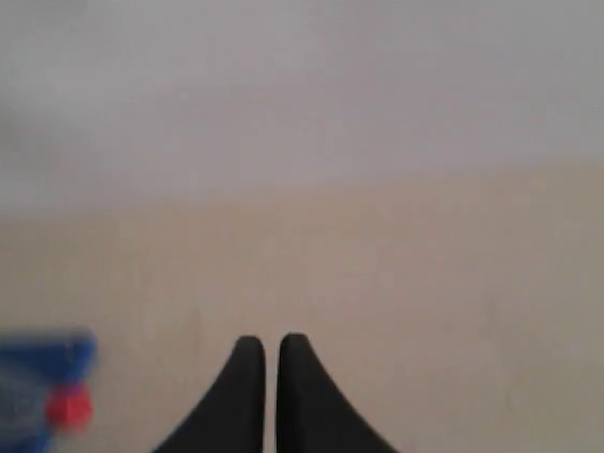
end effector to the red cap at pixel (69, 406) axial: 0.266m
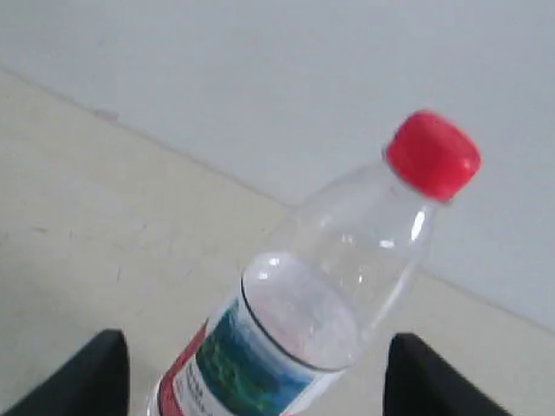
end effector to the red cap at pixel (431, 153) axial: 0.079m
